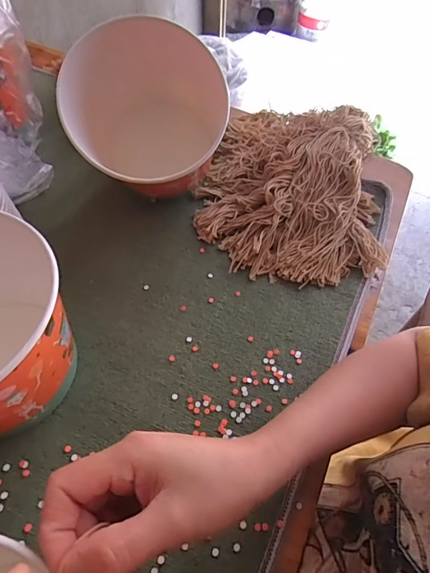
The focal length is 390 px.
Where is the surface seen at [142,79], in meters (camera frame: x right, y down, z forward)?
(-0.082, -0.237, 0.449)

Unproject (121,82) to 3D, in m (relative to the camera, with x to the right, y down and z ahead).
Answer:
(-0.107, -0.234, 0.452)

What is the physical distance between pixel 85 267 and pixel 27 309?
3.00 inches

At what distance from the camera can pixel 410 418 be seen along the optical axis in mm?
318

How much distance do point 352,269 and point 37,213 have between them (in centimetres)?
39.1

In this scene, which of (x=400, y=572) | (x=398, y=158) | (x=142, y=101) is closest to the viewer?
(x=400, y=572)

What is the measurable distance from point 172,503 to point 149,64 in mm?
424

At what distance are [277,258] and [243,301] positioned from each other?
65mm

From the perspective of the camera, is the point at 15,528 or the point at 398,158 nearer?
the point at 15,528

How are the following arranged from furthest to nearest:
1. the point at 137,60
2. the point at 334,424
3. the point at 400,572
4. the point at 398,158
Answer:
the point at 398,158 > the point at 137,60 > the point at 334,424 > the point at 400,572

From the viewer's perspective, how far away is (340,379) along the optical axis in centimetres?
31.9

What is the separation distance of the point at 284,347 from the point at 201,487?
0.706 ft

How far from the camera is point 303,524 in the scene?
1.088 feet

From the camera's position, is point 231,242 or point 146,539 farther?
point 231,242

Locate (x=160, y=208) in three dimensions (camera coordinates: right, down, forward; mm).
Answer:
(-69, -101, 504)

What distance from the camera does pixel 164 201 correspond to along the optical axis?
504 millimetres

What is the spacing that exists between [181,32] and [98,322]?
0.994 ft

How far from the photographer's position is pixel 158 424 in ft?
1.193

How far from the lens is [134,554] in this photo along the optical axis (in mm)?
188

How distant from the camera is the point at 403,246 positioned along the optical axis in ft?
4.505

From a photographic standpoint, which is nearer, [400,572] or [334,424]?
[400,572]

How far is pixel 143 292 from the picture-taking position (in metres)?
0.438

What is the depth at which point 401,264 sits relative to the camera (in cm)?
133.4
